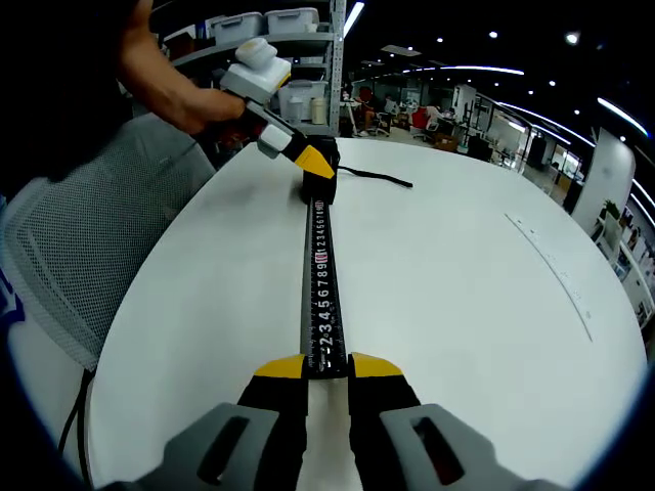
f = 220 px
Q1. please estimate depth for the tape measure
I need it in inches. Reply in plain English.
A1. Maybe 4.8 inches.

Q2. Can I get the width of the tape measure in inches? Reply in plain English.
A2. I'd put it at 0.9 inches.

